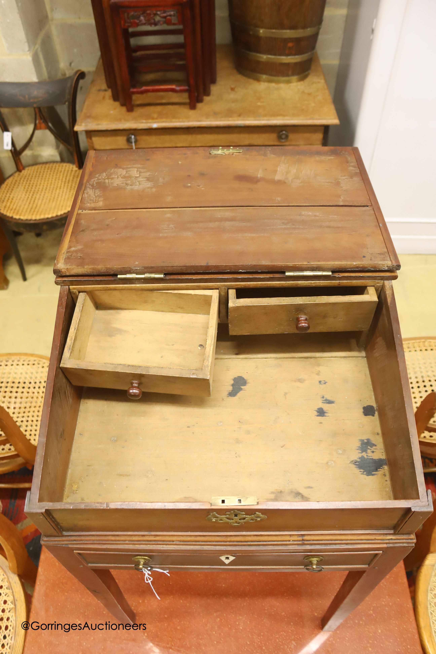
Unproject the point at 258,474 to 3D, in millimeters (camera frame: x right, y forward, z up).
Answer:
(112, 1239, -406)

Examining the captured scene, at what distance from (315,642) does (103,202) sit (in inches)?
63.6

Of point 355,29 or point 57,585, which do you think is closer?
point 57,585

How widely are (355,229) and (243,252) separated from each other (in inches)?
13.9

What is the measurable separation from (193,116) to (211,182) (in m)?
0.56

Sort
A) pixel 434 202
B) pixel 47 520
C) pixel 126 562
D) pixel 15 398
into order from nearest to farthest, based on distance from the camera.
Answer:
pixel 47 520
pixel 126 562
pixel 15 398
pixel 434 202

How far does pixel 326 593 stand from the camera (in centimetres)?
160

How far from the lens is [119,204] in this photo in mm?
1456

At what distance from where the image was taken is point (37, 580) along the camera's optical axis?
62.7 inches

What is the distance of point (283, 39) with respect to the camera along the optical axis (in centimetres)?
185

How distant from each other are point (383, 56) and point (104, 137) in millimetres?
1211

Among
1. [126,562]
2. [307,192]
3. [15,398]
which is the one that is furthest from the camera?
[15,398]

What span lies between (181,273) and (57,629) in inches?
50.2

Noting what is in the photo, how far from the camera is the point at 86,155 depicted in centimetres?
271

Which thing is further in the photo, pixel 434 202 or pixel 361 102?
pixel 434 202

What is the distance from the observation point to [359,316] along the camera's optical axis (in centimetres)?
133

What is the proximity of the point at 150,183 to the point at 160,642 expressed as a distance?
1.55 meters

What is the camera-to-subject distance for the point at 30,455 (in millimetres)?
1651

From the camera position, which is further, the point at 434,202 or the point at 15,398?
the point at 434,202

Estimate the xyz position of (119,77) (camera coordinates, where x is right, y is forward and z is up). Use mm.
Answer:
(-408, 1871, 1034)

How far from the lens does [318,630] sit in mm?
1526

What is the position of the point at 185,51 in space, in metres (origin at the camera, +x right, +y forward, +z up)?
(-0.13, 1.81, 1.10)

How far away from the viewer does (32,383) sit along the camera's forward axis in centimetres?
186
